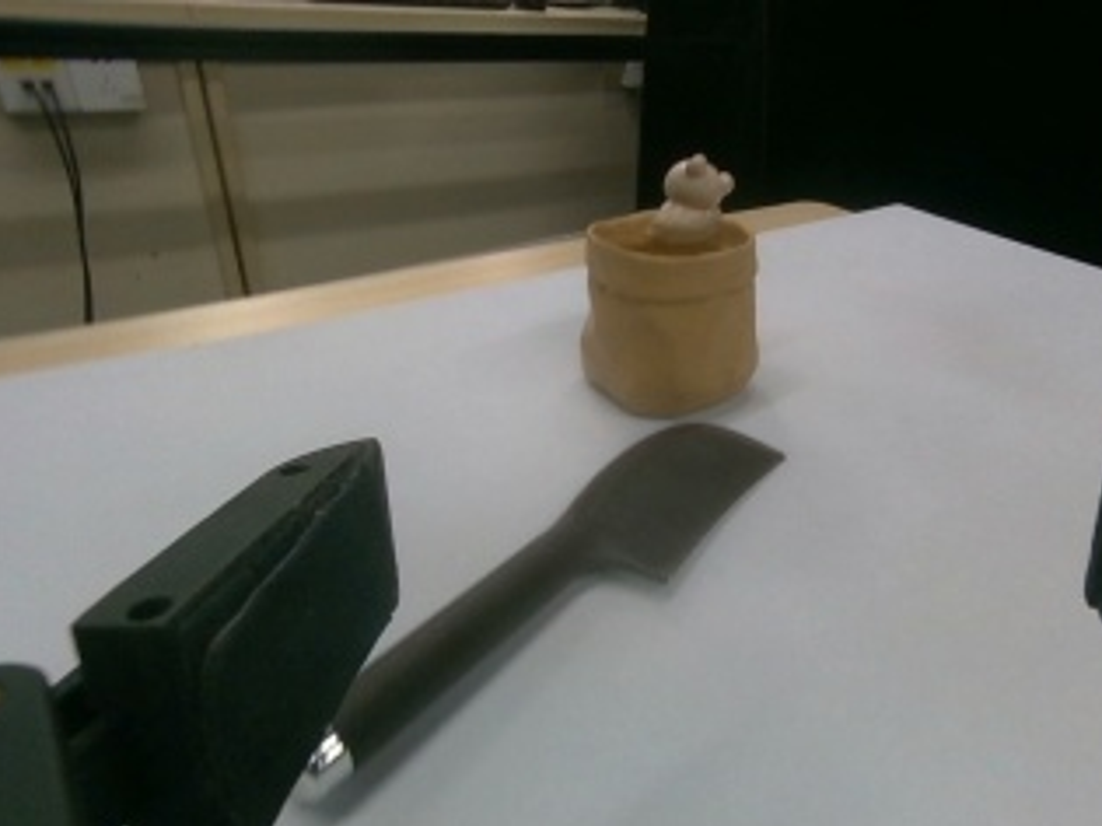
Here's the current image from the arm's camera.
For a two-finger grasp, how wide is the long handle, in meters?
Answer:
About 0.02 meters, judging by the image.
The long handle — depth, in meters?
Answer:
The depth is 0.25 meters.
